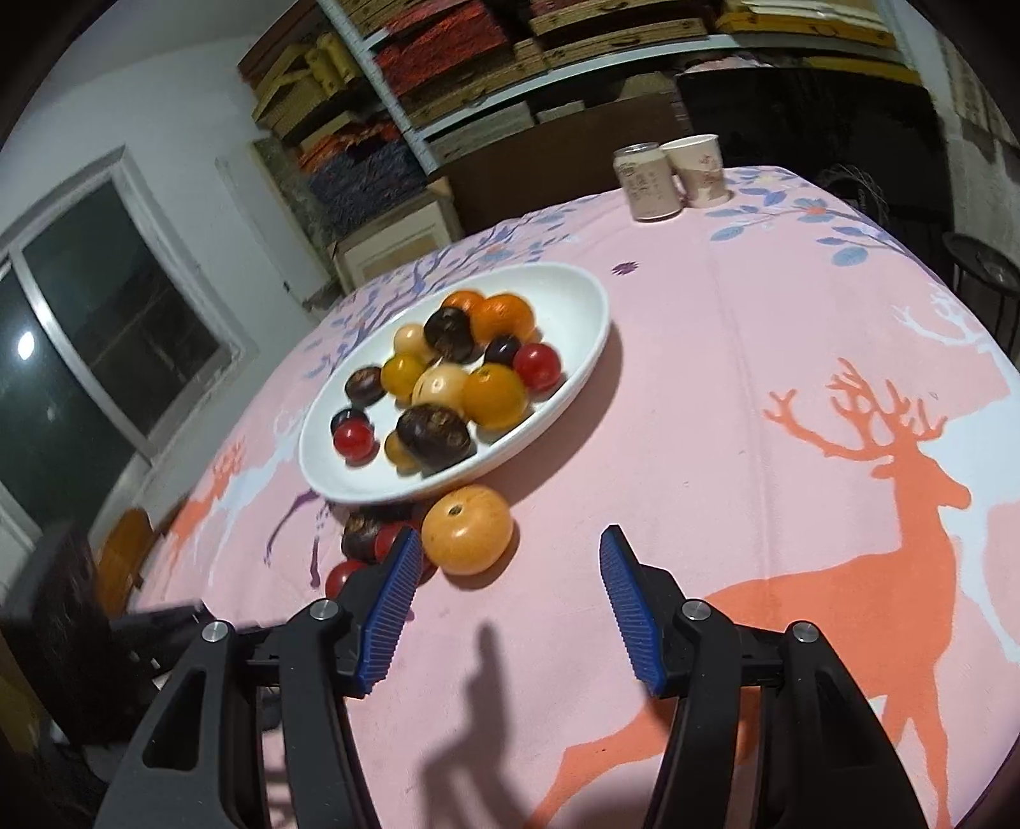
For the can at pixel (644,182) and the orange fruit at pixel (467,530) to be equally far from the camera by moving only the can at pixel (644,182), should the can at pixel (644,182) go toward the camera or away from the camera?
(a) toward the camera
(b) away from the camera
a
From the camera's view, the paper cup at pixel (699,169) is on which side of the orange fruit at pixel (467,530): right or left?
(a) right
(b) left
a
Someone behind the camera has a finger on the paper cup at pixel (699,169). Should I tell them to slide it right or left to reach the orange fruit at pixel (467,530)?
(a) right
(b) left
b
